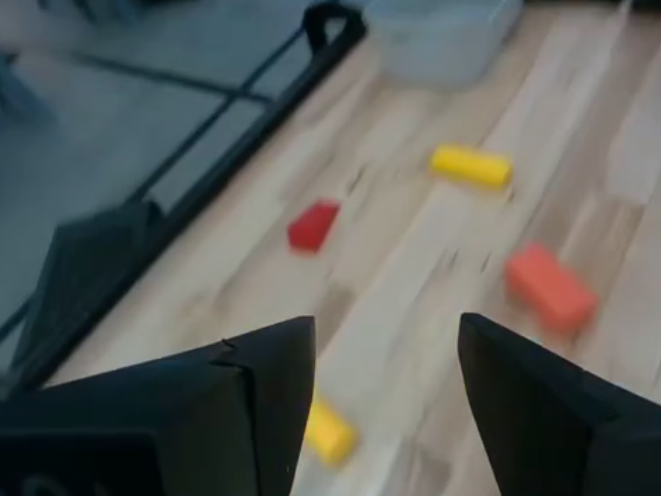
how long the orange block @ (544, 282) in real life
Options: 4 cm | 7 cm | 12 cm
7 cm
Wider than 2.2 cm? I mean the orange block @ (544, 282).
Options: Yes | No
Yes
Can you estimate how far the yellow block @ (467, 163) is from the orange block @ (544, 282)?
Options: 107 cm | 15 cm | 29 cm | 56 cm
15 cm
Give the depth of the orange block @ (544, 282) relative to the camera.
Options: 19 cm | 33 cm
33 cm
